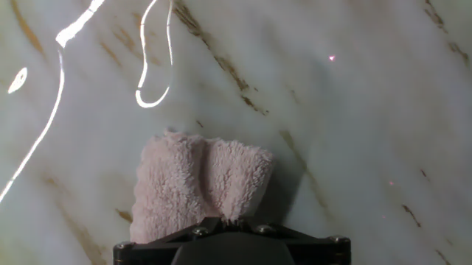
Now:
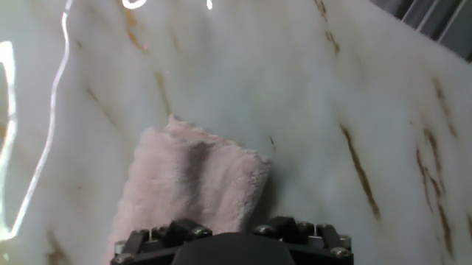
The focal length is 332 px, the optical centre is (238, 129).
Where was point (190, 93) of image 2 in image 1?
[324, 144]
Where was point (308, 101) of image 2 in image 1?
[452, 121]
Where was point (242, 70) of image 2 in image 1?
[372, 106]
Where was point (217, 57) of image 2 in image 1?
[342, 99]
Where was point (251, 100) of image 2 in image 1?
[391, 135]
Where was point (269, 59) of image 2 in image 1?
[398, 87]
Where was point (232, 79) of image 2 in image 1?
[364, 118]
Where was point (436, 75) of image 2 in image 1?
out of view
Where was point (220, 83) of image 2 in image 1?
[353, 126]
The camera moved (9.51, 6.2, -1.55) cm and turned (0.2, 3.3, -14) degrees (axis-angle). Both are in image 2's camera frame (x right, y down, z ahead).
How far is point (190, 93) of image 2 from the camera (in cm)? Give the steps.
Match in image 1: (324, 144)
Lens distortion: small
Corrected for the turn = (324, 144) rotated by (-0.2, -3.3, 14) degrees = (298, 163)
Parallax in x = 298 - 190 = 108 px
Pixels from centre = 298 - 238 = 60 px
Depth = (focal length * move right - pixels from centre * move ahead) / parallax = (332 * 9.51 - 60 * (-1.55)) / 108 = (3157.32 - (-93)) / 108 = 3250.32 / 108 = 30.1 cm
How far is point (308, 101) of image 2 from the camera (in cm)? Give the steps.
Match in image 1: (452, 121)
Lens distortion: small
Corrected for the turn = (452, 121) rotated by (-0.2, -3.3, 14) degrees = (422, 170)
Parallax in x = 422 - 308 = 114 px
Pixels from centre = 422 - 238 = 184 px
Depth = (focal length * move right - pixels from centre * move ahead) / parallax = (332 * 9.51 - 184 * (-1.55)) / 114 = (3157.32 - (-285.2)) / 114 = 3442.52 / 114 = 30.2 cm
